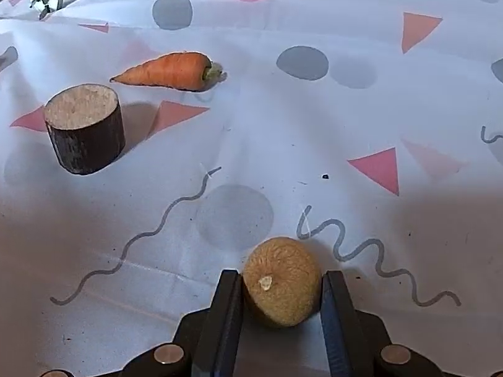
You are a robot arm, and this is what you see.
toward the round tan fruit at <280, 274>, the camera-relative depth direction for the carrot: closer
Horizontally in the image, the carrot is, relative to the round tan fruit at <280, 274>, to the left.
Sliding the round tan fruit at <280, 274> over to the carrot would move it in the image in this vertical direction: up.
